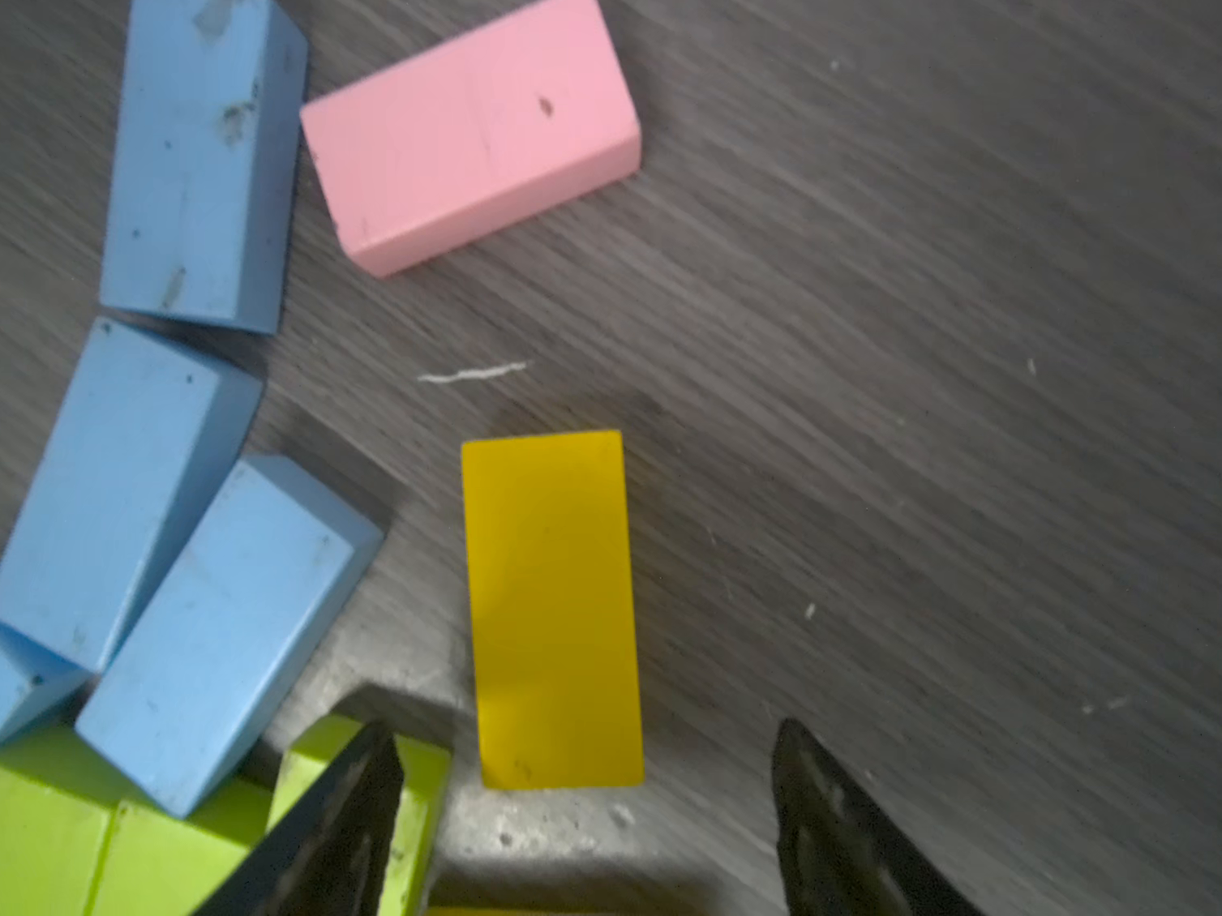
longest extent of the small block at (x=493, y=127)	6 cm
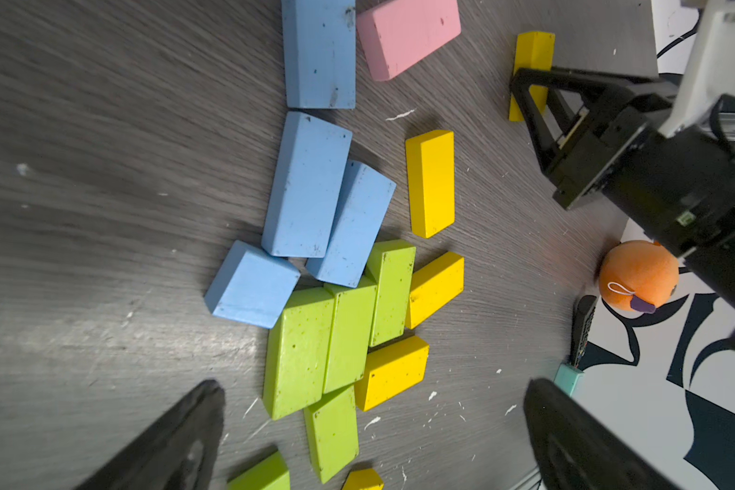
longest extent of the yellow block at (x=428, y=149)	6 cm
